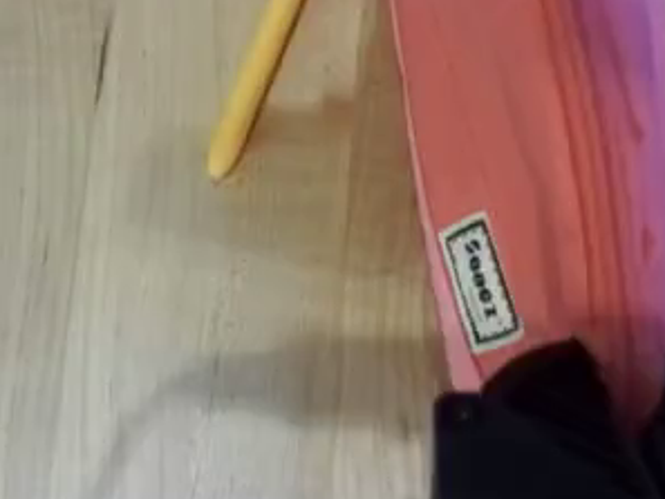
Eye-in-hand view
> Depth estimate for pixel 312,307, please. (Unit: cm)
27.5
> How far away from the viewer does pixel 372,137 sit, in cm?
28.6
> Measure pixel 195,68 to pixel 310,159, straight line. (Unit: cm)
5.4
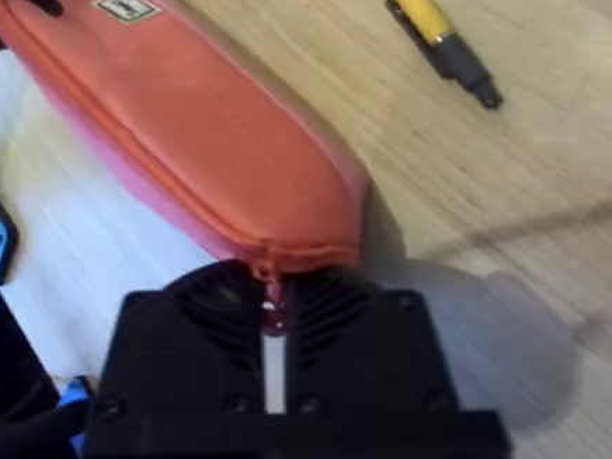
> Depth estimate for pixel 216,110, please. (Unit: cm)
21.2
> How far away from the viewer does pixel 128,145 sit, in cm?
18.9
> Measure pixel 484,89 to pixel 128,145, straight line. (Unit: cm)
13.9
